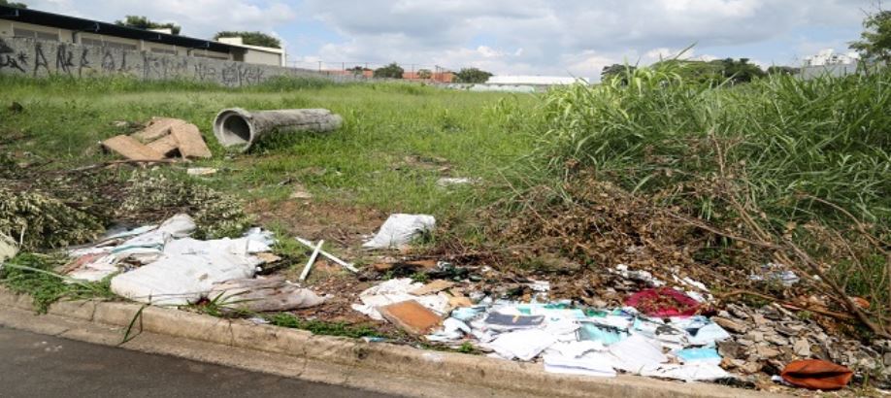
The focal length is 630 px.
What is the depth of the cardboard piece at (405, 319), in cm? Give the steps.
Edge pixels: (382, 305), (429, 332)
True span ~ 33.3 cm
Apparent span = sqrt((429 - 382)**2 + (332 - 305)**2) = 54 px
Depth = focal length * true span / apparent span = 630 * 33.3 / 54 = 388.5 cm
